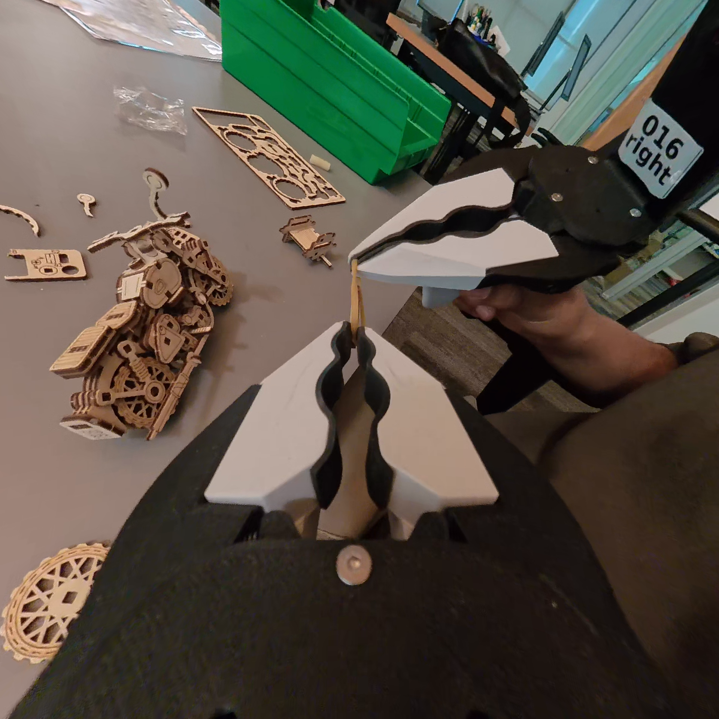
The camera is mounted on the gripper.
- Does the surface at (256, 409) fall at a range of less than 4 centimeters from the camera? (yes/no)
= no
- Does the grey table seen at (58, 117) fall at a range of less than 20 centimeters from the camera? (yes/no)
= no
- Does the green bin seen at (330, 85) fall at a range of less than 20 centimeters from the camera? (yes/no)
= no
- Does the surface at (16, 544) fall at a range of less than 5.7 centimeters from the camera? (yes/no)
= no
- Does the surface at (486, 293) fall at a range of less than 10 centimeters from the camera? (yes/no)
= no
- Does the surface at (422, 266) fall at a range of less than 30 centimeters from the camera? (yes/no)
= yes
